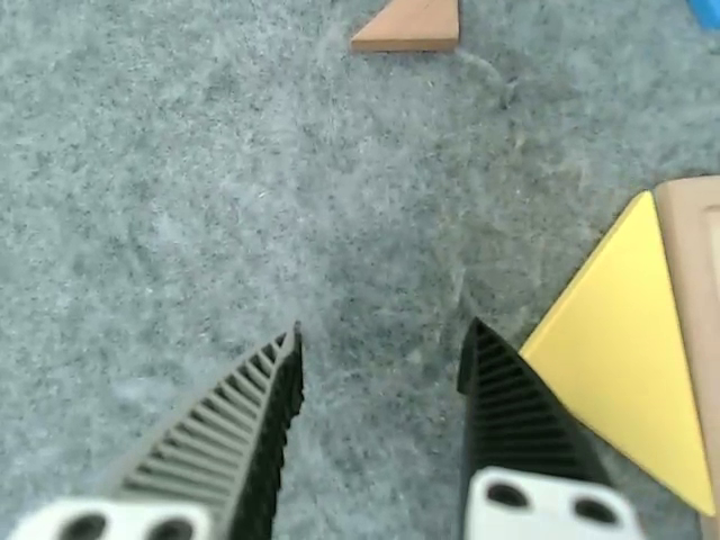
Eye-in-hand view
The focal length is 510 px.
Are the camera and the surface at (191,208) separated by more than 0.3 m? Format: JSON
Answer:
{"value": false}
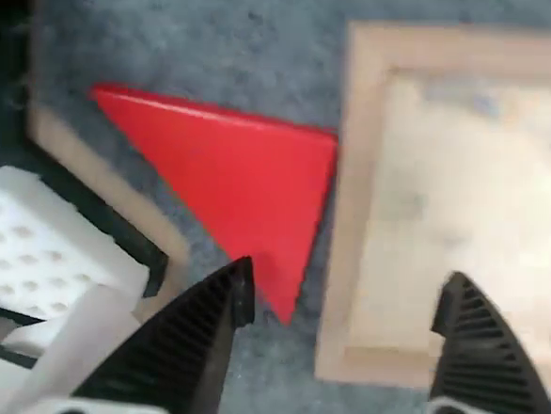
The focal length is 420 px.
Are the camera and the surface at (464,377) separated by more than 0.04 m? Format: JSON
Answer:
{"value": true}
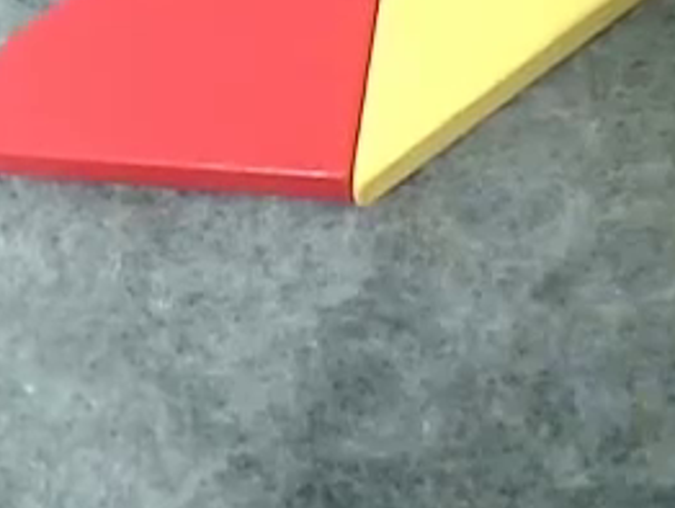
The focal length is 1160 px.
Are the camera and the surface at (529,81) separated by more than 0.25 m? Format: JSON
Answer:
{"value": false}
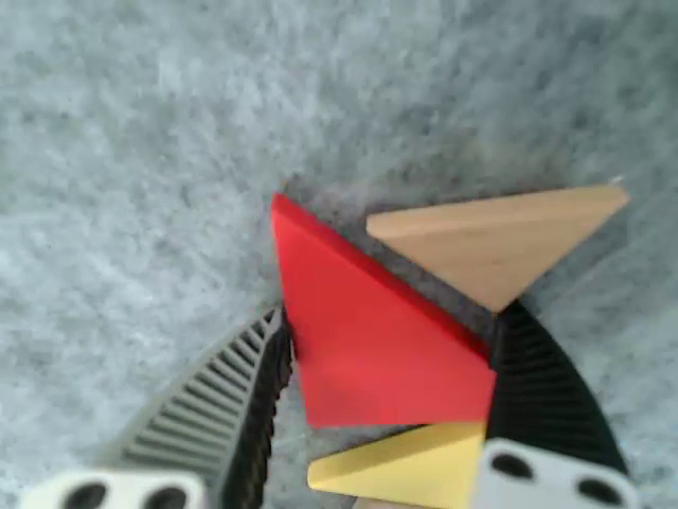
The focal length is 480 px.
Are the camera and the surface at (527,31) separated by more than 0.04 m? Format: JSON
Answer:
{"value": true}
